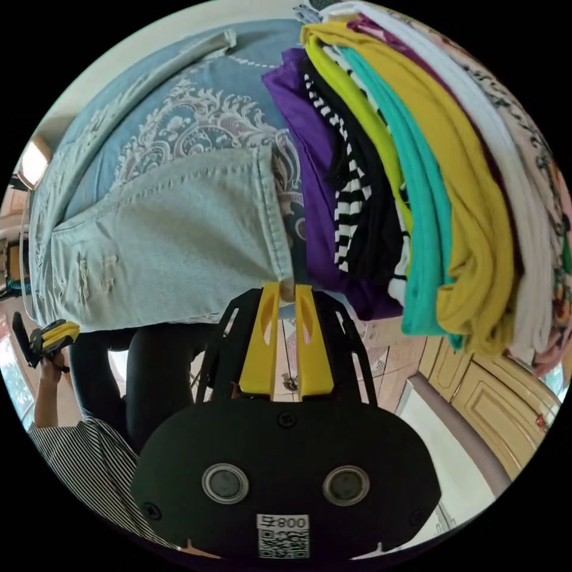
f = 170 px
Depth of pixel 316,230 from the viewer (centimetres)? 24.9 cm
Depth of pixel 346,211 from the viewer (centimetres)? 19.3 cm
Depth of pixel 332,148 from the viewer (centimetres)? 18.7 cm
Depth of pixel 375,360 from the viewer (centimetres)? 134.4 cm
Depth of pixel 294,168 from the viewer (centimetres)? 26.2 cm
